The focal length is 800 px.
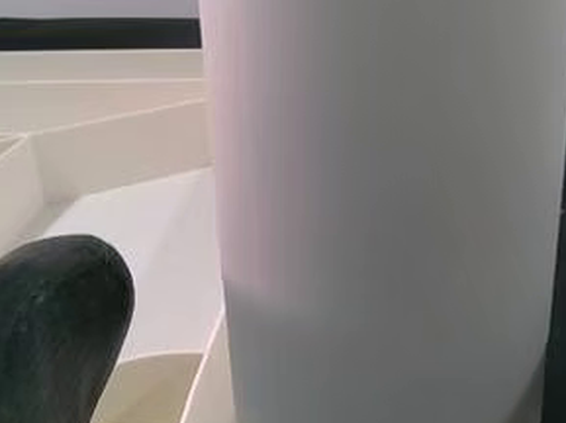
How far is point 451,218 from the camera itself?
0.07 meters

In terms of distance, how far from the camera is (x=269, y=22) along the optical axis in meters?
0.07

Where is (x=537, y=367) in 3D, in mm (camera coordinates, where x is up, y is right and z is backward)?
(-18, 29, -90)

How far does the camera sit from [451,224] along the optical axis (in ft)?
0.25

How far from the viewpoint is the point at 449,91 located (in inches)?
2.78

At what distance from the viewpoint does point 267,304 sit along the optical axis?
8.4 cm

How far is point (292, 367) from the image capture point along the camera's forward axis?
8.5 centimetres

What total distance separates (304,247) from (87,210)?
313 mm

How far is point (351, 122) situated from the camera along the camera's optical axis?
0.07 meters

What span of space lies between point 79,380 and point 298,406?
2.4 cm

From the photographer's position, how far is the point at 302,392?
8.5 cm

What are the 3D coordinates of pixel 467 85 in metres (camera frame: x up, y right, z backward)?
(0.012, 0.017, -0.071)

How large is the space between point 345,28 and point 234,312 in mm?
36

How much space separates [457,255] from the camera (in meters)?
0.08

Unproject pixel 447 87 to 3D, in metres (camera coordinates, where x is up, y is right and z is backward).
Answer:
(0.011, 0.015, -0.070)
